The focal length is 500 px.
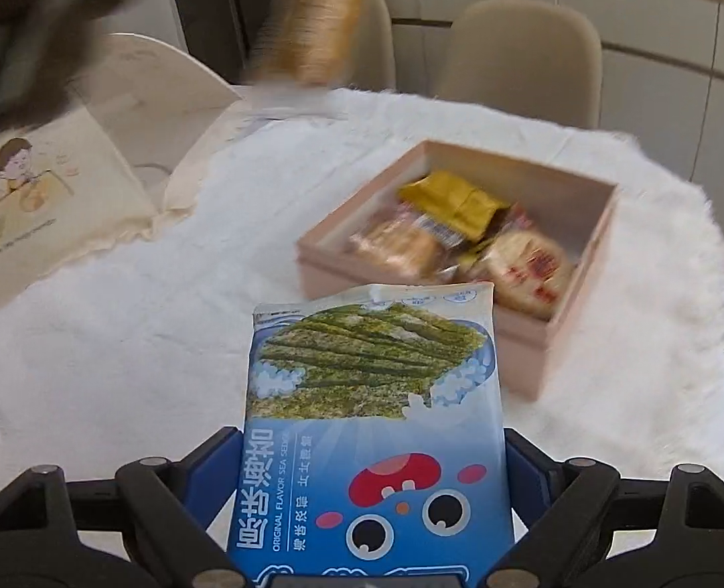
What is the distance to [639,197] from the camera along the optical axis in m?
0.479

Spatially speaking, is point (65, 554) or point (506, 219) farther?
point (506, 219)

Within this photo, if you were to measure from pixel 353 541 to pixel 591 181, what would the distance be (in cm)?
38.6

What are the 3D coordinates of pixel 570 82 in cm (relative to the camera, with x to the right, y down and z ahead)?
(43.5, -44.9, 91.9)

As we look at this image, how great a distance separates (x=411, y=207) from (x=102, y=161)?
381 mm

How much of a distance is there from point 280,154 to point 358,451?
0.578 m

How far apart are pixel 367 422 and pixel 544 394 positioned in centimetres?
23.1

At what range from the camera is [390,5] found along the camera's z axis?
1.347 metres

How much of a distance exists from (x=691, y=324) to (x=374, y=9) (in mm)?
1308

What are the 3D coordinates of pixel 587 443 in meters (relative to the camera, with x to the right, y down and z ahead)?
(0.143, 0.094, 0.284)

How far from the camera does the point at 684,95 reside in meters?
0.990

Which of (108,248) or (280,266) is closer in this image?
(280,266)

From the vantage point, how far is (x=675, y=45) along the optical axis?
930mm

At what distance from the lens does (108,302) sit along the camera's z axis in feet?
1.500

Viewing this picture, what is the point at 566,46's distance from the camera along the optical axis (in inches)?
35.20

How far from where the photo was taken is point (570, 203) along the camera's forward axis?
0.416 metres

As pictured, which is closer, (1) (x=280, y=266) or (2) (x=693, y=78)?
(1) (x=280, y=266)

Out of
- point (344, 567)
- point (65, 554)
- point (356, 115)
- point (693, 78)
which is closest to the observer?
point (65, 554)

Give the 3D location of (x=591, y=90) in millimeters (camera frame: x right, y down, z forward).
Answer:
(472, -428, 898)

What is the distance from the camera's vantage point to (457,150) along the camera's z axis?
1.516 ft

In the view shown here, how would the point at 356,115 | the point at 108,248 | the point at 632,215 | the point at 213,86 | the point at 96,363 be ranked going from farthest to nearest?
the point at 213,86 > the point at 356,115 > the point at 108,248 > the point at 632,215 > the point at 96,363

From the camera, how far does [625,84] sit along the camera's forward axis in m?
1.080

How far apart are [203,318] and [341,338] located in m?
0.308
